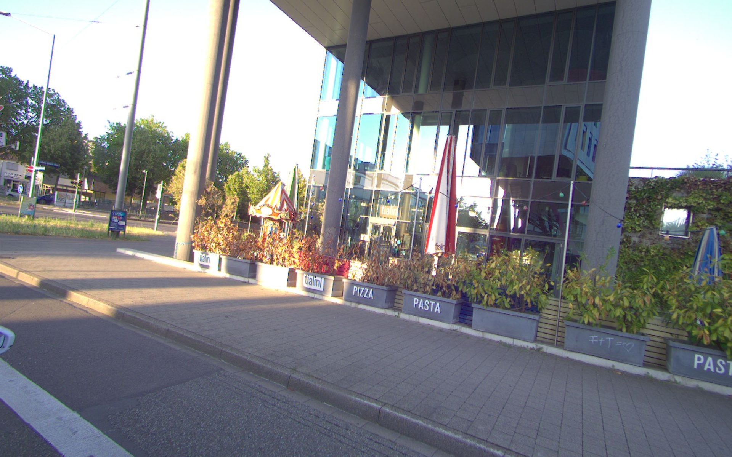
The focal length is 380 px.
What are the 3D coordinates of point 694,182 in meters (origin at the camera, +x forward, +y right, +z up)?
(15.66, 13.62, 2.25)

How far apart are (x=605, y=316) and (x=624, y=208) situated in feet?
9.07

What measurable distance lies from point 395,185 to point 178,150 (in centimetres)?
6442

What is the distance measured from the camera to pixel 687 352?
16.1ft

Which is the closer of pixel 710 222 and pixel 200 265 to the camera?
pixel 200 265

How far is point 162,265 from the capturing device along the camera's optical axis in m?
10.3

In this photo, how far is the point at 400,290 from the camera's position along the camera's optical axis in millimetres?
7517

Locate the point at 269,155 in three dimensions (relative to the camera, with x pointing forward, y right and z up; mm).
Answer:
(31485, -8188, 6671)

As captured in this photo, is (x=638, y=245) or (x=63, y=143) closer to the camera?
(x=638, y=245)

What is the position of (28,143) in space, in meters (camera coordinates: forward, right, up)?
(55.28, -49.91, 13.43)

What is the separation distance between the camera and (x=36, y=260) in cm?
860

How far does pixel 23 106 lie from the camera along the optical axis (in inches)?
2040

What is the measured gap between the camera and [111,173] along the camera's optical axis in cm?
5740

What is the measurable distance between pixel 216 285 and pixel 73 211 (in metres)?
34.7

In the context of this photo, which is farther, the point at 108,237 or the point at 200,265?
the point at 108,237

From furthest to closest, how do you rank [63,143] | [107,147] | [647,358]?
[107,147] → [63,143] → [647,358]

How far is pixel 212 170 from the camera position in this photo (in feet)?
44.7

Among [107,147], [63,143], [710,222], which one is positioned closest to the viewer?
[710,222]

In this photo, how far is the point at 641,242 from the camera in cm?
1647

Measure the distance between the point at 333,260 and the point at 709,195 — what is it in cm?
1637

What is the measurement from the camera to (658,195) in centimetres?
1613

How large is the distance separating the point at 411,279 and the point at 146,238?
53.7 ft

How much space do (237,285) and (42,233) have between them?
11.4 m
